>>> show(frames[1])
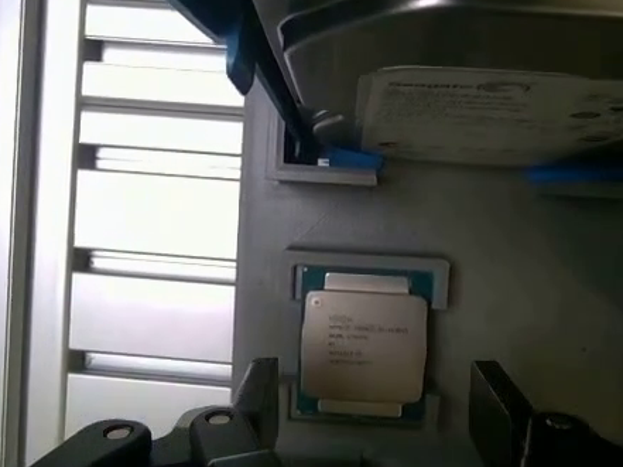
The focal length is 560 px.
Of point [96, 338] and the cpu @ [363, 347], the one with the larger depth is point [96, 338].
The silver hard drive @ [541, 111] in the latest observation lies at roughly 4in from the camera.
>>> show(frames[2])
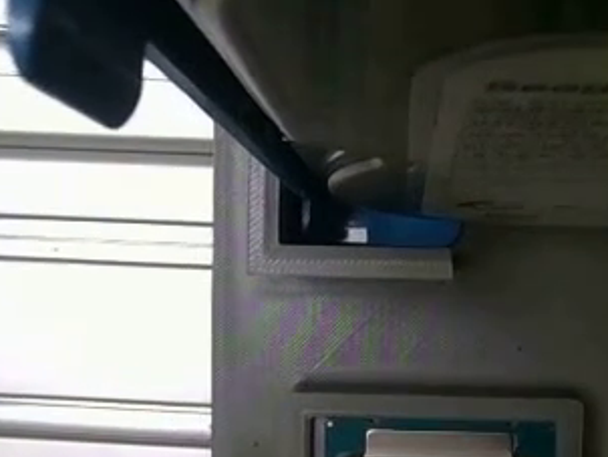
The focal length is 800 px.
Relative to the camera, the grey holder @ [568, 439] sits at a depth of 6in.
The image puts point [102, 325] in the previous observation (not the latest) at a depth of 9in.
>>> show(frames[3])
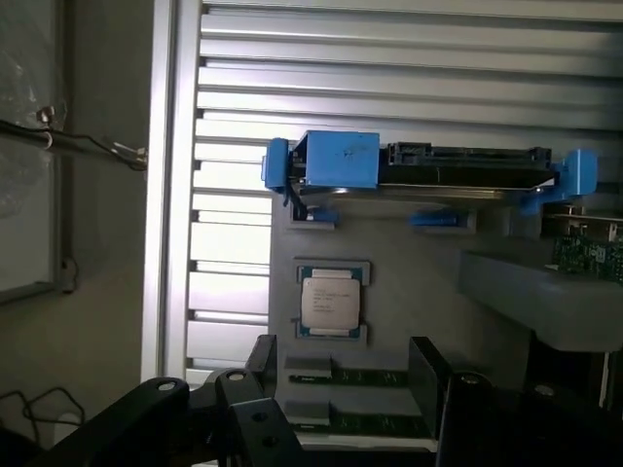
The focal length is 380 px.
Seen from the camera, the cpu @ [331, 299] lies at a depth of 11in.
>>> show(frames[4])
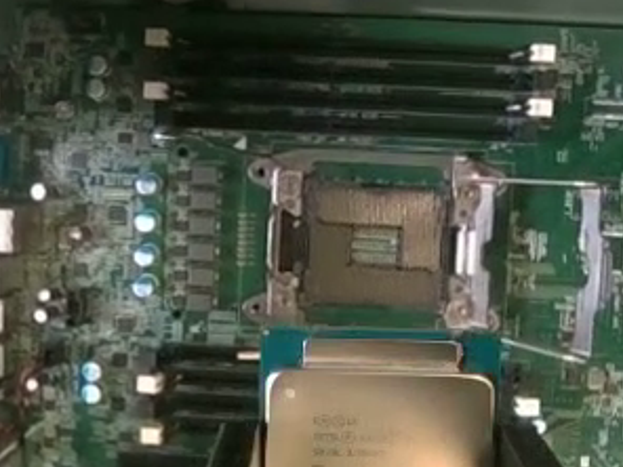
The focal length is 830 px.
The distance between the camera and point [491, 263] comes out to 13in.
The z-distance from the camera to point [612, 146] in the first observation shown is 5in.
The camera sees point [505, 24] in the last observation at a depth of 13in.
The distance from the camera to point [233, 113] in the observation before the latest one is 12in.
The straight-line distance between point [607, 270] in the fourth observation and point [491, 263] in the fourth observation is 2in.
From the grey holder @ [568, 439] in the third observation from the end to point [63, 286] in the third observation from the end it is 4in.
